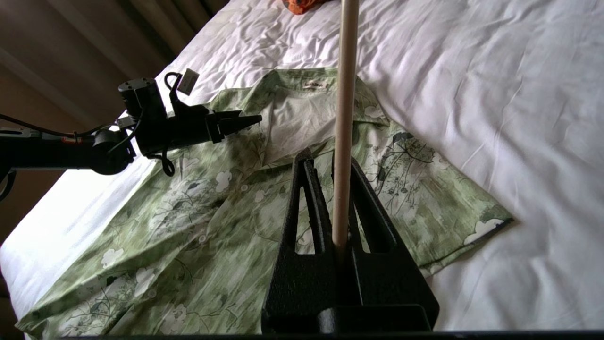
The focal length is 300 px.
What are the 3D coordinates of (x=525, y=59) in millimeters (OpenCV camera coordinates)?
(315, -157, 427)

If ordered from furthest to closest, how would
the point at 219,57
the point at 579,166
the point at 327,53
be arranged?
1. the point at 219,57
2. the point at 327,53
3. the point at 579,166

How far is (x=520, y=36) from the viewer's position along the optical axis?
45.3 centimetres

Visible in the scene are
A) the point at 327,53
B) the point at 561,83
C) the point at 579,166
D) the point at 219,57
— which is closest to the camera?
the point at 579,166

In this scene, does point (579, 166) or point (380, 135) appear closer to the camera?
point (579, 166)

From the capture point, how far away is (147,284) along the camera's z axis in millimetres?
479

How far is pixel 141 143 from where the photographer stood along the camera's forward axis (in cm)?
49.4

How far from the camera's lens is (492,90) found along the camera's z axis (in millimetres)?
419

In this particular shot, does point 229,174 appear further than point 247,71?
No

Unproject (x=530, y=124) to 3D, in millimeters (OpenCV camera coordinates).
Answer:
(278, -56, 369)

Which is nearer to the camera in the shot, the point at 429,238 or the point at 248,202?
the point at 429,238

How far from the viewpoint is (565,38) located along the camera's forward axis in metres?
0.419

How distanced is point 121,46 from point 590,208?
168.8 cm

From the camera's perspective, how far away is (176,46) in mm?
1471

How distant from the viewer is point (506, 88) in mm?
412

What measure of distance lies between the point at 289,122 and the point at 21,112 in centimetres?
126.7

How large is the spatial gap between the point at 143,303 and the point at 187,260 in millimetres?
84

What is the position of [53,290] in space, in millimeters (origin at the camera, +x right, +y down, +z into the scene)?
(-447, 215, 536)

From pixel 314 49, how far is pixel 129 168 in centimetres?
49.6

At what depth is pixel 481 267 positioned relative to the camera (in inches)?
12.22

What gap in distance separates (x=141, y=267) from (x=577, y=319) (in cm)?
55.9

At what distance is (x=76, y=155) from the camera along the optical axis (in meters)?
0.442

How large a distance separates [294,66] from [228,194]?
326 millimetres
